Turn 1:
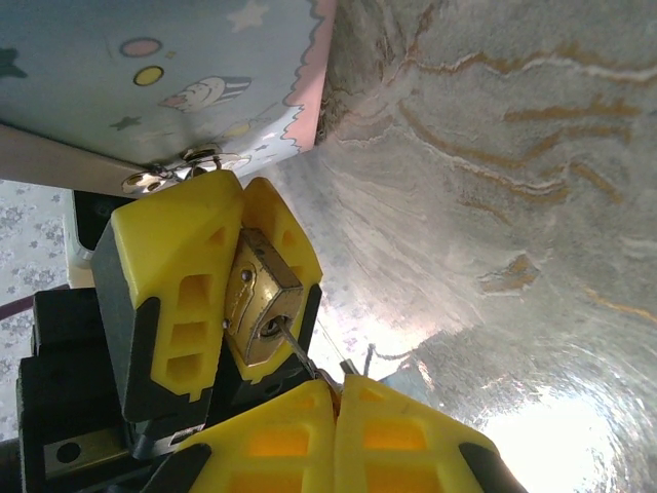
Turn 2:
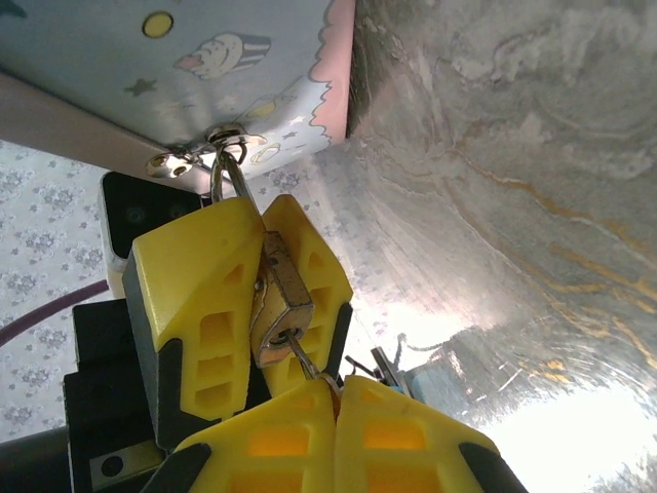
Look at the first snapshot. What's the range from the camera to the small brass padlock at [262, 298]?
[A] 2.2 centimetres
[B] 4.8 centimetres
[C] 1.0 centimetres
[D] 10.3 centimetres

D

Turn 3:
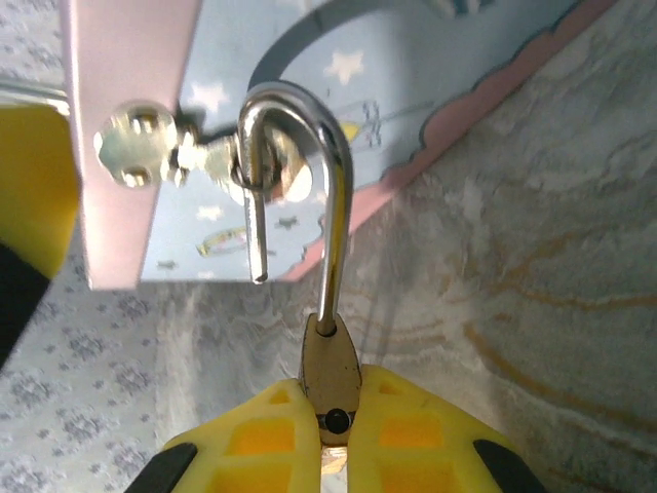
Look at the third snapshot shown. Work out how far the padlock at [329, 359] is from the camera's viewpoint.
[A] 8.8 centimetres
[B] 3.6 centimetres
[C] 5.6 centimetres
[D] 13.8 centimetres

A

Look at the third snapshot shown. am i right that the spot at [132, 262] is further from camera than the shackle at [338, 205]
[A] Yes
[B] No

A

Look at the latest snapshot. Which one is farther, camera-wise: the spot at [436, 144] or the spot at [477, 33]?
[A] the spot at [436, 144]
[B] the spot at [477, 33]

A

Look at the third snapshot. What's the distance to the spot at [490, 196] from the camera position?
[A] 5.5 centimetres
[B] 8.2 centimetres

B

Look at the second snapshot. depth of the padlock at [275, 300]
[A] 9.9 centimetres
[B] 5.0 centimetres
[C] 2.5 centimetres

A

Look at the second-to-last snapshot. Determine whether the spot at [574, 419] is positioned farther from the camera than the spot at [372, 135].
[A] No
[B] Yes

A

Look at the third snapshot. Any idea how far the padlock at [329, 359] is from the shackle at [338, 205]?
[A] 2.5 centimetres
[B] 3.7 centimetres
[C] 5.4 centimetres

B

